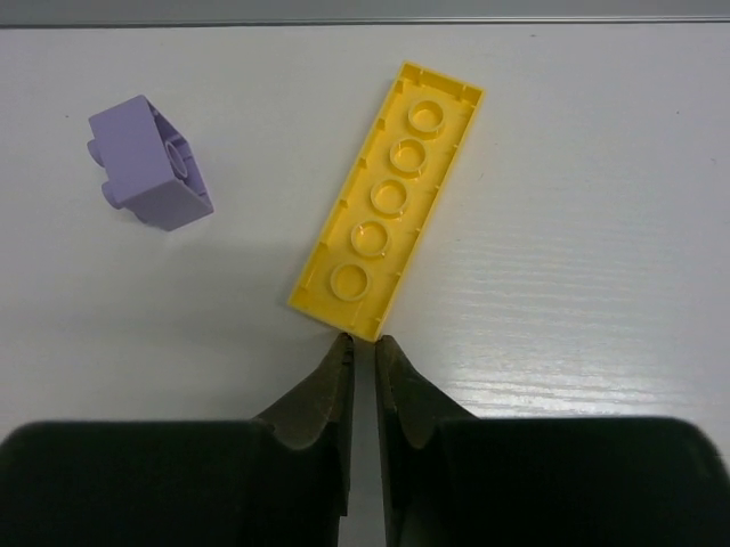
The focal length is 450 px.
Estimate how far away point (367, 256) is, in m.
0.153
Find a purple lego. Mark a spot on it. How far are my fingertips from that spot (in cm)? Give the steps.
Where the fingertips would meet: pixel (364, 347), depth ≈ 14.9 cm
Purple lego: pixel (155, 181), depth ≈ 13.3 cm
Forward = object depth − fingertip depth = 13.3 − 14.9 = -1.6 cm
Right of the fingertips ≈ -6.2 cm
Down from the fingertips ≈ -5.2 cm
Straight-line distance = √(forward² + right² + down²) = √((-1.6)² + (-6.2)² + (-5.2)²) = 8.2 cm
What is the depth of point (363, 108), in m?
0.169
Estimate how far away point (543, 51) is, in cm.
17.0
